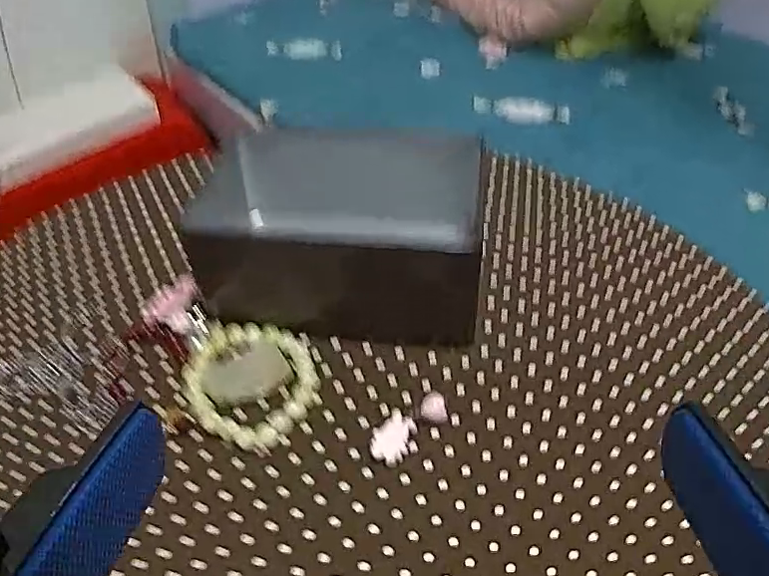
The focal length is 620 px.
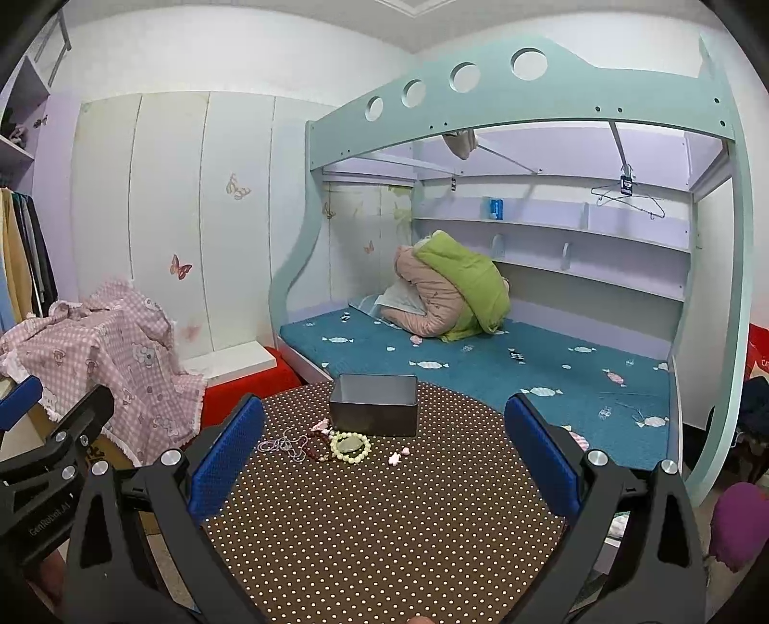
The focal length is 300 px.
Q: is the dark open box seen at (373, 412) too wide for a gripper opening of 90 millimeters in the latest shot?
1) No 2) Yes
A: 2
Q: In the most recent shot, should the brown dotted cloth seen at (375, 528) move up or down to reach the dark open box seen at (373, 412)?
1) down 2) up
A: 2
